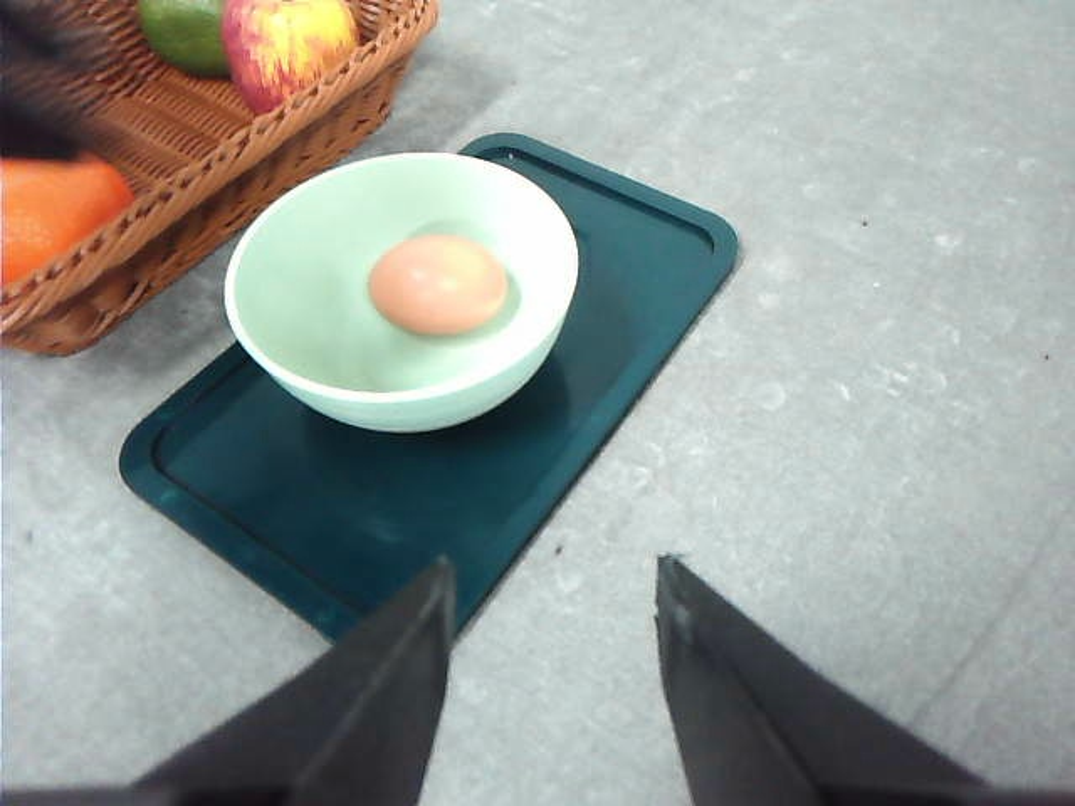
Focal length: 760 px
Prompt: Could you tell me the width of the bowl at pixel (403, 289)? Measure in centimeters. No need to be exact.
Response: It measures about 13cm.

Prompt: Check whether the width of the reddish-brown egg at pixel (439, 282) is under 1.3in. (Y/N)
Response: N

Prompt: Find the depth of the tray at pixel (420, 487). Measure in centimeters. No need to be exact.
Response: Approximately 31cm.

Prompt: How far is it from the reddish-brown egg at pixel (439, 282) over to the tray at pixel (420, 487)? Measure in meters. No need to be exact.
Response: approx 0.09m

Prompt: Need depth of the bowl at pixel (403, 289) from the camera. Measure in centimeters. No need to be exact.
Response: The bowl at pixel (403, 289) sits about 32cm away.

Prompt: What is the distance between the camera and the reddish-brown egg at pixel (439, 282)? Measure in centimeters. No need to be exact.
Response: Depth: 32cm.

